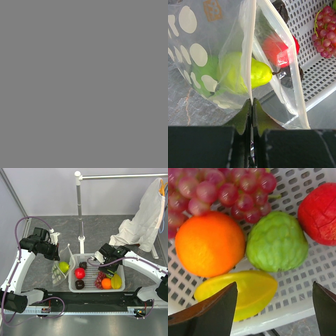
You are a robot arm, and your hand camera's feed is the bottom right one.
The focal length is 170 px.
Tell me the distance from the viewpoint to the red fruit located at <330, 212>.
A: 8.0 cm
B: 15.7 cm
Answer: B: 15.7 cm
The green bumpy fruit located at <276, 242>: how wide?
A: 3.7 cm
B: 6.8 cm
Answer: B: 6.8 cm
